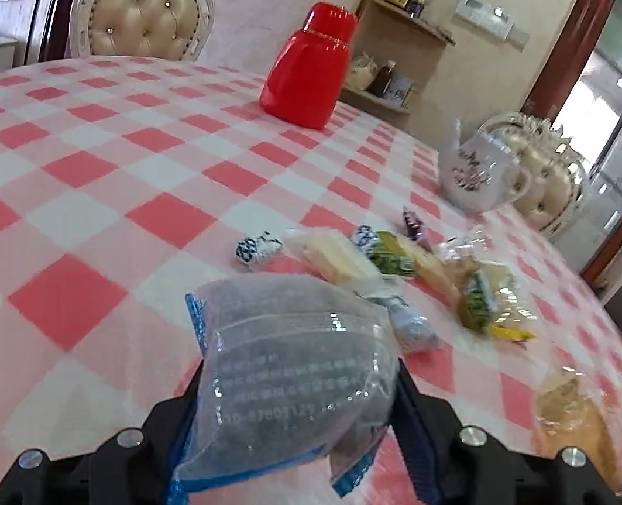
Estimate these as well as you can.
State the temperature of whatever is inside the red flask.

Can't tell from the photo.

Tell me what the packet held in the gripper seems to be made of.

It seems to be made of translucent plastic.

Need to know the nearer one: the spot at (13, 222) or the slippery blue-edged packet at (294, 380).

slippery blue-edged packet

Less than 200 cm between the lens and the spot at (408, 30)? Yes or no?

Yes

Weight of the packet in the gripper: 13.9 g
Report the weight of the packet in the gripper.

The packet in the gripper weighs 13.9 g.

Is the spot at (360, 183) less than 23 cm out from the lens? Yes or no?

No

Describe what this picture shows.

A black gripper holds a clear, blue-edged plastic packet over a table with a red-and-white checkered cloth, where small wrapped items, a red flask and a white flowered pot also sit.

